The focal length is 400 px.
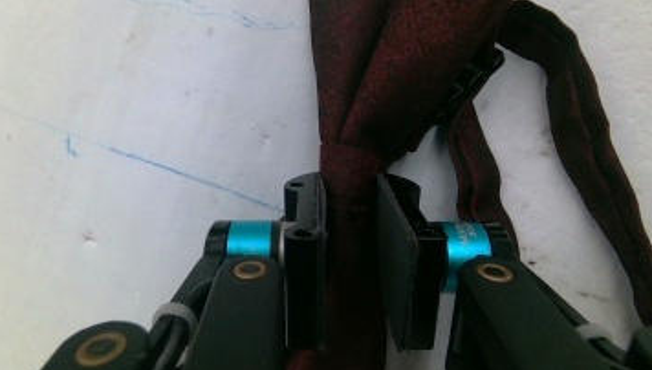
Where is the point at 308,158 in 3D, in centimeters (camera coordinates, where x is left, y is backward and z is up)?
(0.5, -11.9, 0.8)

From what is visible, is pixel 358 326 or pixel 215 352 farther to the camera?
pixel 358 326

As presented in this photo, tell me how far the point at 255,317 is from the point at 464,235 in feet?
0.141

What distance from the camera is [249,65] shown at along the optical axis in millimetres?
125

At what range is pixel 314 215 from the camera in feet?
0.263

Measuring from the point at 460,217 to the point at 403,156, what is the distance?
0.020 meters

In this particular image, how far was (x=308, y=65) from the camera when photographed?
0.121 m

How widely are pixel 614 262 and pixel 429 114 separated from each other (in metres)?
0.060

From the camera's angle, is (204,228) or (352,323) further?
(204,228)

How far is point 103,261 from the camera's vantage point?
0.134 meters

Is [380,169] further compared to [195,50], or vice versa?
[195,50]

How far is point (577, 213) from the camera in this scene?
0.338ft

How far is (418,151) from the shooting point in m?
0.098

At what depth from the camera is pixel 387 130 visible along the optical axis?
93mm

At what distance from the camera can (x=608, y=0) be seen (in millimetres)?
104

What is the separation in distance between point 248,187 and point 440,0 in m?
0.074

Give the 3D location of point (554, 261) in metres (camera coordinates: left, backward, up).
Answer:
(-0.058, -0.103, -0.019)
